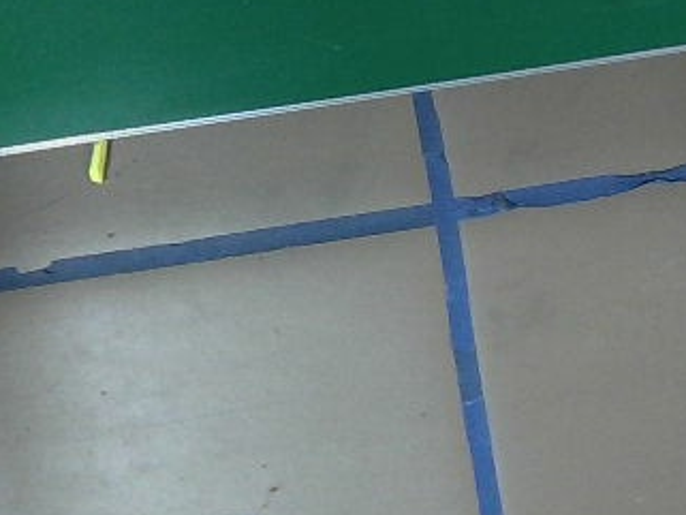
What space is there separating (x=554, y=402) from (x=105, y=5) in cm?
24.8

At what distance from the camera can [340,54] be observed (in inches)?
14.22

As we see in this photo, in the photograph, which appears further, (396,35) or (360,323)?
(360,323)

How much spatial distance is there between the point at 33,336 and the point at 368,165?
168mm

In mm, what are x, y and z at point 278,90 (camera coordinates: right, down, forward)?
(-23, -61, 365)

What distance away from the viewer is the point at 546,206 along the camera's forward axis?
42.7 cm

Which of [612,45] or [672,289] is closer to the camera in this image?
[612,45]

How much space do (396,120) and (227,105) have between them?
0.301ft

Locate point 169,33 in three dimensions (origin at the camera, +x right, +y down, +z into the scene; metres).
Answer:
(-0.063, -0.083, 0.370)

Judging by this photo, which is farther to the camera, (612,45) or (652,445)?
(652,445)

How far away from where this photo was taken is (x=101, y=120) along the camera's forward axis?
14.77 inches

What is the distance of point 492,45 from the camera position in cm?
35.3

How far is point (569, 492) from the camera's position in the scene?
0.440 m

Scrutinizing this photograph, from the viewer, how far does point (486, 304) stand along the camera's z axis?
17.16 inches

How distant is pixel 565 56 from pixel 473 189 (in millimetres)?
96

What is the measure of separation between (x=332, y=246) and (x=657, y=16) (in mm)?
175

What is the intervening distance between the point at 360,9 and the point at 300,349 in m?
0.161

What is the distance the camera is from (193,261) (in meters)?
0.453

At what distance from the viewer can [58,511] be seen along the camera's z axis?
474mm

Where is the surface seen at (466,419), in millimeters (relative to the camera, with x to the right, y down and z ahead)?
(55, 72, 443)

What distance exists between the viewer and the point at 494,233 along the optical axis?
1.417 feet
